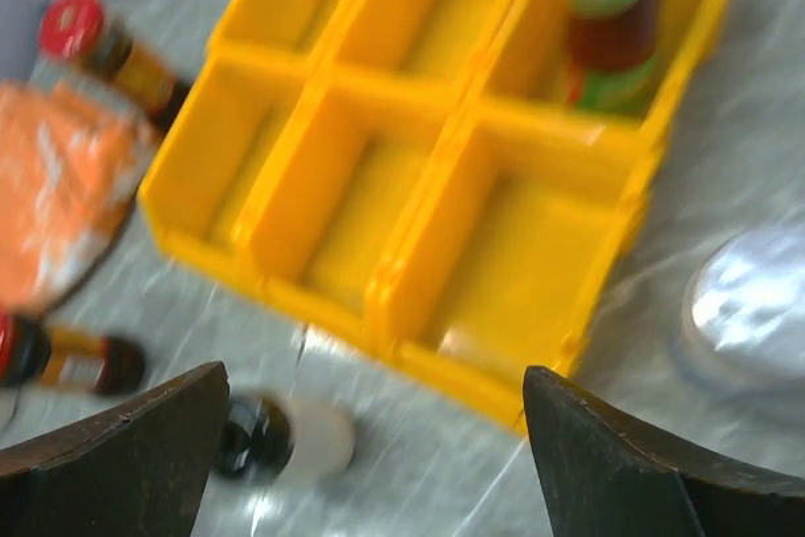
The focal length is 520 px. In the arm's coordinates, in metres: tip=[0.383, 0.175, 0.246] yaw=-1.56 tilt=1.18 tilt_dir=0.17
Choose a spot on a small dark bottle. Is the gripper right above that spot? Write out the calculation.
Small dark bottle: at (4, 350)
Where the gripper would land: (503, 421)
Error right in the image ≈ -0.331 m
Error up in the image ≈ 0.051 m
Image right, in the arm's axes = (cos(yaw), sin(yaw)) = (cos(-1.56), sin(-1.56)) = (0.011, -1.000)
Image up, in the arm's axes = (-sin(yaw), cos(yaw)) = (1.000, 0.011)
Move = error right × image right + error up × image up = -0.331 × (0.011, -1.000) + 0.051 × (1.000, 0.011) = (0.047, 0.332) m
Target = tip + move = (0.383, 0.175) + (0.047, 0.332) = (0.430, 0.507) m
Length of the move = √(0.047² + 0.332²) = 0.335 m
Lined up (within 0.02 m)? 0.335 ≥ 0.02, so no
